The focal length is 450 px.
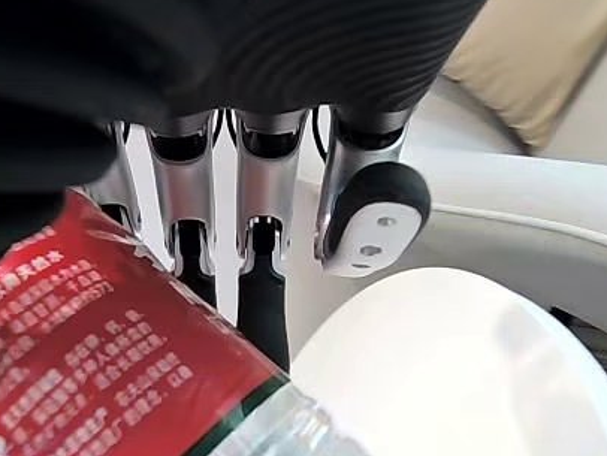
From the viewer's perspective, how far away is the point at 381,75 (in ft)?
0.242

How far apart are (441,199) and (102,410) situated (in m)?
0.413

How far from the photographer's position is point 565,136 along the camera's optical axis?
58.5cm

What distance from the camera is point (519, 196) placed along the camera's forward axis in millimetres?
395

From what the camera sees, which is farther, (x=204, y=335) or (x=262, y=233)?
(x=262, y=233)

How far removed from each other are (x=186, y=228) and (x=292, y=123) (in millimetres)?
50

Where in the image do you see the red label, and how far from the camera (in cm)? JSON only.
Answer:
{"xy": [96, 377], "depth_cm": 6.5}

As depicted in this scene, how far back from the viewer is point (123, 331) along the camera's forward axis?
71 millimetres

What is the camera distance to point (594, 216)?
0.358 meters

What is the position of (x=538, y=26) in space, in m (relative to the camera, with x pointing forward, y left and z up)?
(0.618, -0.280, 0.243)

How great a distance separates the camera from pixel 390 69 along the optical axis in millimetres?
72

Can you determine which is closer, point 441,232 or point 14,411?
point 14,411

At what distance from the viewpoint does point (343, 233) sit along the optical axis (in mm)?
122

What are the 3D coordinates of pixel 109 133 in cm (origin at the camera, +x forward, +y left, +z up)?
(5.8, 2.6, 1.3)

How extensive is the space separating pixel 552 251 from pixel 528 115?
1.139 feet

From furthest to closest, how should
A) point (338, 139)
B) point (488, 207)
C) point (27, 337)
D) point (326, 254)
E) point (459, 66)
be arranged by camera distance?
point (459, 66) > point (488, 207) > point (326, 254) > point (338, 139) > point (27, 337)

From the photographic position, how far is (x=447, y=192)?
17.37 inches

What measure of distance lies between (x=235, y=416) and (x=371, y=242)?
0.071 metres
